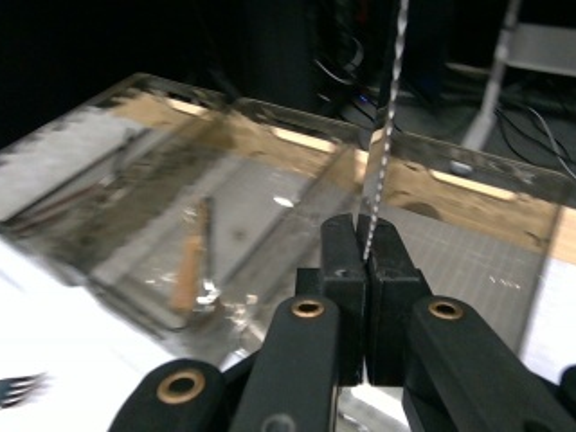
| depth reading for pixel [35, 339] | 36.1 centimetres |
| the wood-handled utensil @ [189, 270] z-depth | 38.8 centimetres |
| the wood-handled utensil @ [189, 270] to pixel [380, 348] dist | 33.1 centimetres |
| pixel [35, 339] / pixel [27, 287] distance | 6.8 centimetres |
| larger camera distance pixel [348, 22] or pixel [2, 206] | Pixel [348, 22] |
